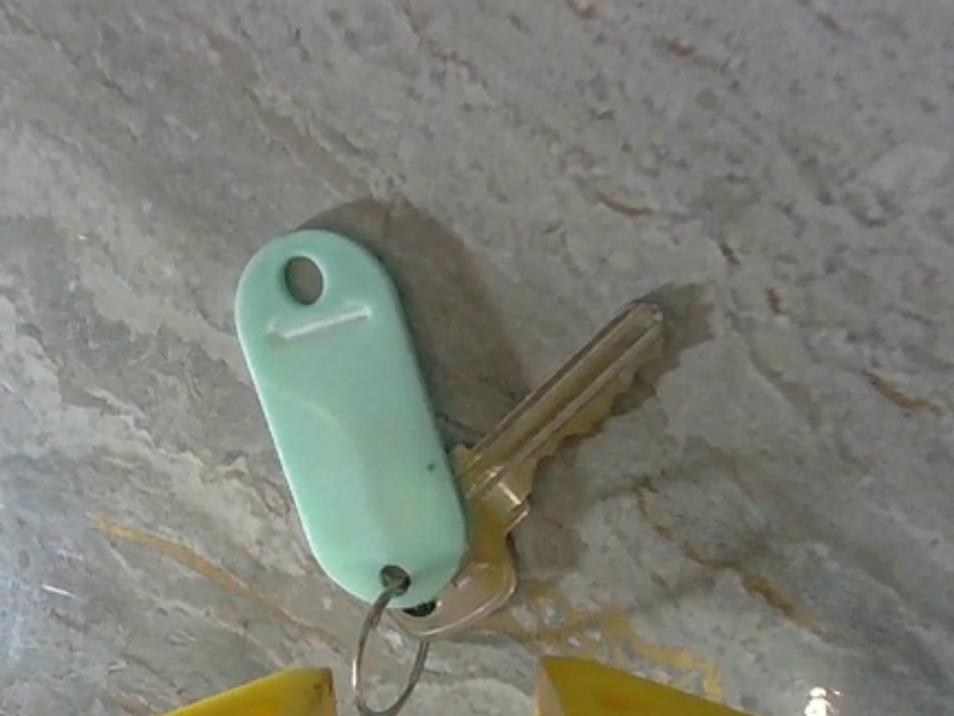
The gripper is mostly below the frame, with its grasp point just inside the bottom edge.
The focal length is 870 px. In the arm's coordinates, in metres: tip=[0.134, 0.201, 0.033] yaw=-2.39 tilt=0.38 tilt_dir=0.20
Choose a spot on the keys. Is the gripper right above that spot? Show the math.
Keys: at (352, 416)
Going straight down, the gripper lands at: (485, 615)
Gap right in the image: about -0.016 m
Gap up in the image: about 0.026 m
Image right, in the arm's axes = (cos(yaw), sin(yaw)) = (cos(-2.39), sin(-2.39)) = (-0.731, -0.683)
Image up, in the arm's axes = (-sin(yaw), cos(yaw)) = (0.683, -0.731)
Move = gap right * image right + gap up * image up = -0.016 * (-0.731, -0.683) + 0.026 * (0.683, -0.731) = (0.029, -0.008) m
Target = tip + move = (0.134, 0.201) + (0.029, -0.008) = (0.163, 0.193) m
Length of the move = sqrt(0.029^2 + (-0.008)^2) = 0.030 m
Lined up (within 0.02 m)? 0.030 >= 0.02, so no
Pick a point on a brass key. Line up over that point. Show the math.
Brass key: at (568, 412)
Going straight down, the gripper lands at: (485, 615)
Gap right in the image: about 0.010 m
Gap up in the image: about 0.029 m
Image right, in the arm's axes = (cos(yaw), sin(yaw)) = (cos(-2.39), sin(-2.39)) = (-0.731, -0.683)
Image up, in the arm's axes = (-sin(yaw), cos(yaw)) = (0.683, -0.731)
Move = gap right * image right + gap up * image up = 0.010 * (-0.731, -0.683) + 0.029 * (0.683, -0.731) = (0.012, -0.028) m
Target = tip + move = (0.134, 0.201) + (0.012, -0.028) = (0.146, 0.173) m
Length of the move = sqrt(0.012^2 + (-0.028)^2) = 0.030 m
Lined up before the move (within 0.02 m)? 0.030 >= 0.02, so no
